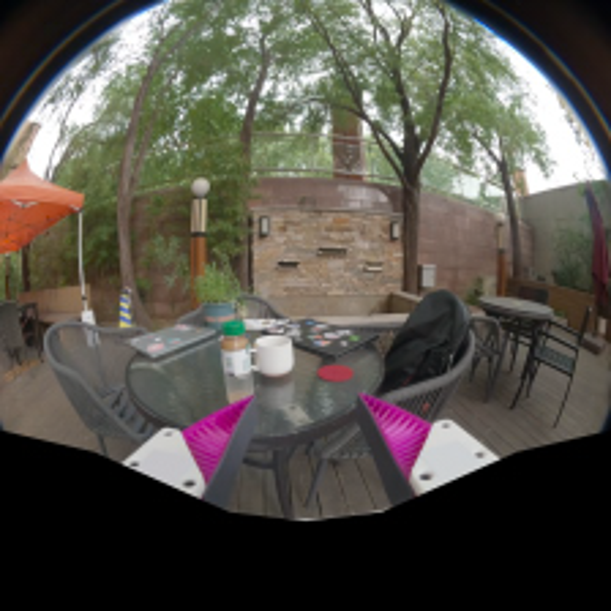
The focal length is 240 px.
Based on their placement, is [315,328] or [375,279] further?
[375,279]

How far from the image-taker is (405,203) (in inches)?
146.25

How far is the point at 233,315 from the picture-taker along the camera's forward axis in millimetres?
948

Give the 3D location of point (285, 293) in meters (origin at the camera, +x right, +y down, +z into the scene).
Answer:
(-0.343, -0.185, 3.945)

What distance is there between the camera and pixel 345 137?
3430 mm

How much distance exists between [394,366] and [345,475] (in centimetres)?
74.0

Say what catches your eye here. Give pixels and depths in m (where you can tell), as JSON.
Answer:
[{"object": "red lid", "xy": [336, 375], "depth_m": 0.551}, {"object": "white cup", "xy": [274, 355], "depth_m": 0.528}, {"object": "green-capped bottle", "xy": [238, 353], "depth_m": 0.397}, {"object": "stone wall", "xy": [334, 246], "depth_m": 3.852}, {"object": "glass tabletop", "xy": [328, 410]}, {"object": "round glass table", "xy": [301, 391]}]

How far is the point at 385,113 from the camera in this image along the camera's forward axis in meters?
3.115

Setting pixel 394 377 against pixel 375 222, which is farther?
pixel 375 222

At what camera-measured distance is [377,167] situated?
364.3 centimetres

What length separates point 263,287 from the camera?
153.71 inches

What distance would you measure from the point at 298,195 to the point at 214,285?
321.4 centimetres

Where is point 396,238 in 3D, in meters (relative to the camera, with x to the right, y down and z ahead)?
(1.607, -1.160, 3.892)

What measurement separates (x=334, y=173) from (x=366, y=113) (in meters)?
1.453

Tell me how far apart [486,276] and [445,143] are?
3.129 m

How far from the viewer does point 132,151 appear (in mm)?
2224

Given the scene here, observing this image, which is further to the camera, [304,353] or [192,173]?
[192,173]

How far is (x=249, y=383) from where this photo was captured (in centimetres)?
41.6
